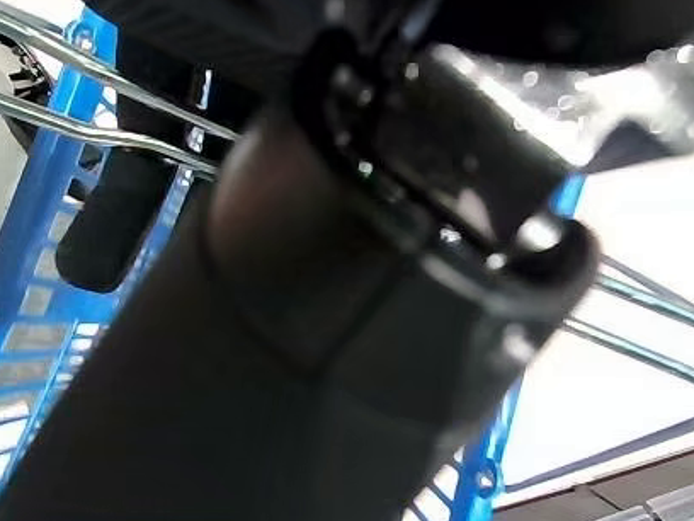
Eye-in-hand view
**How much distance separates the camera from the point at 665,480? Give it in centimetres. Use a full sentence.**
The camera depth at the point at 665,480 is 73.8 centimeters.

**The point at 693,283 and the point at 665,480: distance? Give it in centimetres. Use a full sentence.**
The point at 693,283 and the point at 665,480 are 31.4 centimeters apart.

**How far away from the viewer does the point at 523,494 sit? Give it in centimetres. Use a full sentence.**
The point at 523,494 lies at roughly 72.7 centimeters from the camera.

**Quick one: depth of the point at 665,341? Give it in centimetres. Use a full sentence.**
Seen from the camera, the point at 665,341 lies at a depth of 82.2 centimeters.

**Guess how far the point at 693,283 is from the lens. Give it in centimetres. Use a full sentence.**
Looking through the camera, the point at 693,283 is about 82.5 centimeters away.

